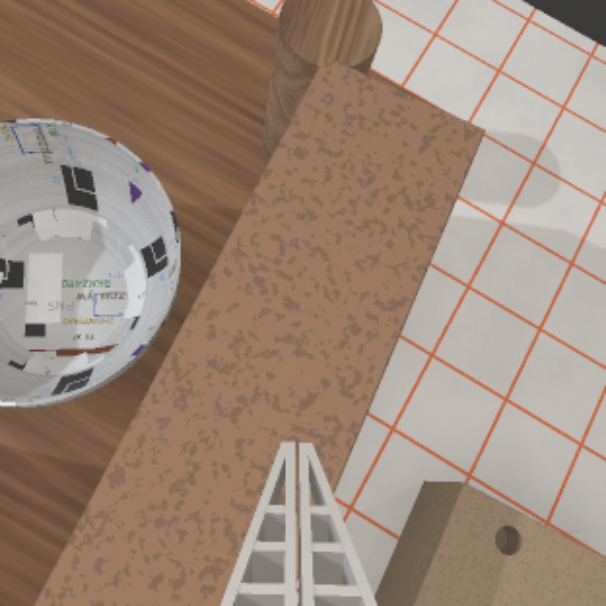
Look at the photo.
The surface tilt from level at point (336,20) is 0 deg.
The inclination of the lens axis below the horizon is 73 deg.
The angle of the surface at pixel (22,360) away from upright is 41 deg.
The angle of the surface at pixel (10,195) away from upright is 31 deg.
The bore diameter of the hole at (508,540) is 1.1 cm.
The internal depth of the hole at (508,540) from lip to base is 1.2 cm.
